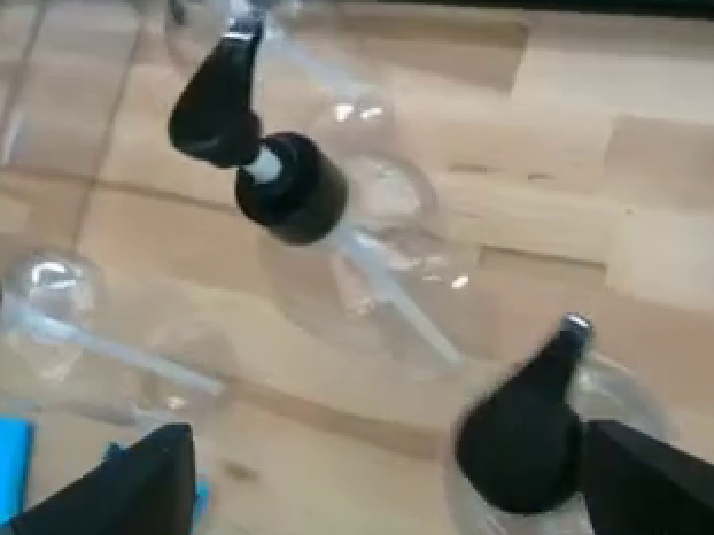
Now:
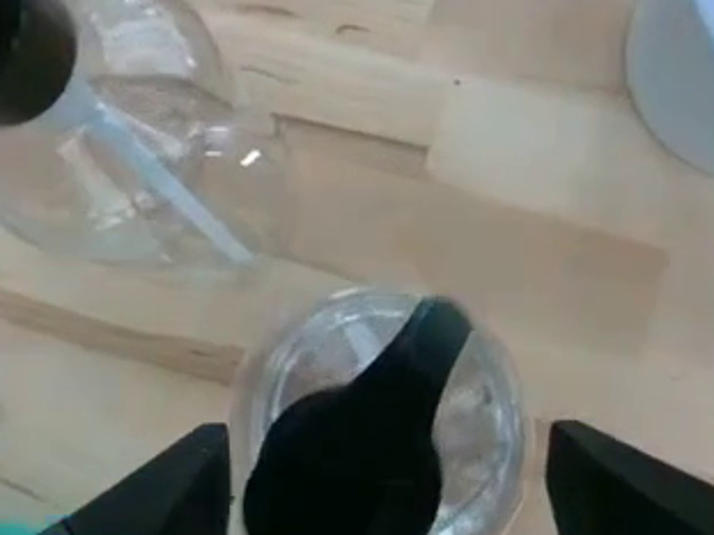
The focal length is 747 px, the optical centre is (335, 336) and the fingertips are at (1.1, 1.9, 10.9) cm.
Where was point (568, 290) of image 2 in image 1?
out of view
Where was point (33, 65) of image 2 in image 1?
[321, 208]
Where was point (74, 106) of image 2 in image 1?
[342, 233]
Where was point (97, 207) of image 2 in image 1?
[349, 302]
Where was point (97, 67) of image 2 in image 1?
[357, 209]
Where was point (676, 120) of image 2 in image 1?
out of view
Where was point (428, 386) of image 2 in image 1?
[558, 365]
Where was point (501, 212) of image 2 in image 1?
[673, 313]
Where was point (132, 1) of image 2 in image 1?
[379, 167]
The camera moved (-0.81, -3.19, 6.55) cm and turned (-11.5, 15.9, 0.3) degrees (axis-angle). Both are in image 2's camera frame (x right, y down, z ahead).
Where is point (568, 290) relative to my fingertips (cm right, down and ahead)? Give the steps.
Same point in image 1: out of view, so can't triangulate
Depth by eye ≈ 27.6 cm
Right of the camera = (x − centre x) × depth ÷ focal length = (568 − 335) × 27.6 ÷ 747 = 8.6 cm
Down from the camera = (y − centre y) × depth ÷ focal length = (290 − 336) × 27.6 ÷ 747 = -1.7 cm
Offset = (right, down, depth) − fingertips = (8.6, -1.7, 27.6) − (1.1, 1.9, 10.9) = (7.5, -3.6, 16.7) cm
Is that point where the fingertips would close? no
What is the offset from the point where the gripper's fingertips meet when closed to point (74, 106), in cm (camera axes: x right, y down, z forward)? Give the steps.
Same point in image 1: (342, 233)
Lens distortion: small
Corrected for the turn = (342, 233) rotated by (11.5, -15.9, -0.3) degrees = (123, 66)
Parallax in x = 123 − 74 = 49 px
Pixels from centre = 123 − 335 = -212 px
Depth = (focal length × move right − pixels from centre × move ahead) ÷ parallax = (747 × (-0.81) − (-212) × 6.55) ÷ 49 = (-605.07 − (-1388.6)) ÷ 49 = 783.53 ÷ 49 = 16.0 cm
Right of the camera = (x − centre x) × depth ÷ focal length = (74 − 335) × 16.0 ÷ 747 = -5.6 cm
Down from the camera = (y − centre y) × depth ÷ focal length = (106 − 336) × 16.0 ÷ 747 = -4.9 cm
Offset = (right, down, depth) − fingertips = (-5.6, -4.9, 16.0) − (1.1, 1.9, 10.9) = (-6.7, -6.8, 5.1) cm
Is that point where the fingertips would close? no
